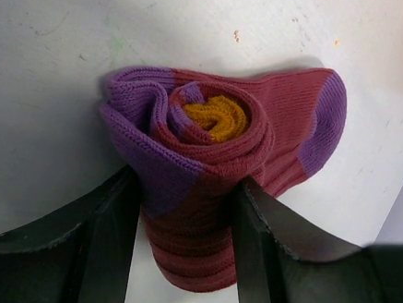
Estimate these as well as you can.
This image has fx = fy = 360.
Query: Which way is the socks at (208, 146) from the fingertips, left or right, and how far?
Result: 1 cm right
